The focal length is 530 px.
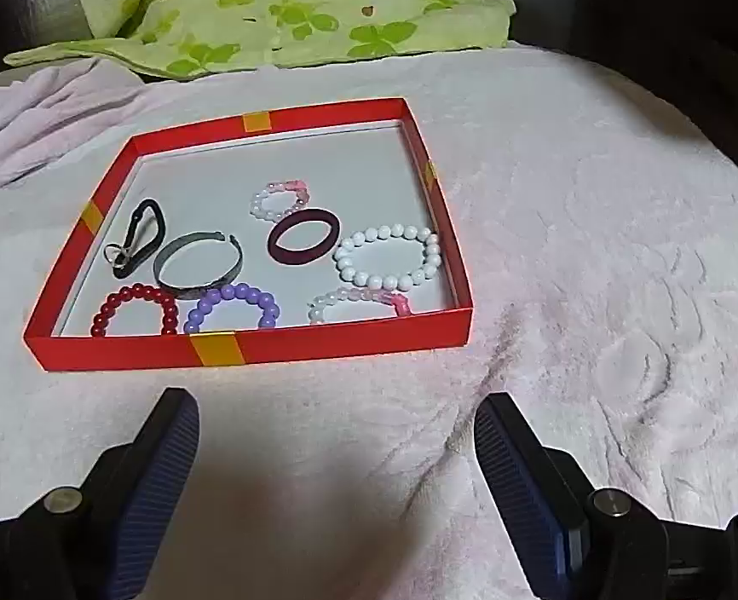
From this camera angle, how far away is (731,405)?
0.800ft

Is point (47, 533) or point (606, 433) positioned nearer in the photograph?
point (47, 533)

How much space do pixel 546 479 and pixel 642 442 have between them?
0.623ft

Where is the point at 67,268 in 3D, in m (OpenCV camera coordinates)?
(-0.214, -0.019, 0.329)

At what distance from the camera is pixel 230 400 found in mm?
272

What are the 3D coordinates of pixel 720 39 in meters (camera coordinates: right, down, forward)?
(0.598, -0.413, 0.647)

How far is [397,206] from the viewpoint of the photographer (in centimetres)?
38.1

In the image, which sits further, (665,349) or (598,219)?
(598,219)

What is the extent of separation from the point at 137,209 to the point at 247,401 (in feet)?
0.68

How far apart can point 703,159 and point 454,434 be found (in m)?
0.39

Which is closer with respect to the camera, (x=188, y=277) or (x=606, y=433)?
(x=606, y=433)

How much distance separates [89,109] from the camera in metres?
0.56

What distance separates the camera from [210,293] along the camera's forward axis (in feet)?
1.04

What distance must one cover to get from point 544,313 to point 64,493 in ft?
0.93

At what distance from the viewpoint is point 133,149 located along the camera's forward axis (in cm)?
45.2

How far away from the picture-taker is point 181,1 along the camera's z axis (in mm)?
744

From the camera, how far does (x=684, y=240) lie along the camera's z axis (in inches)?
13.48

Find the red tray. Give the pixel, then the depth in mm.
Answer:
(255, 348), 277 mm
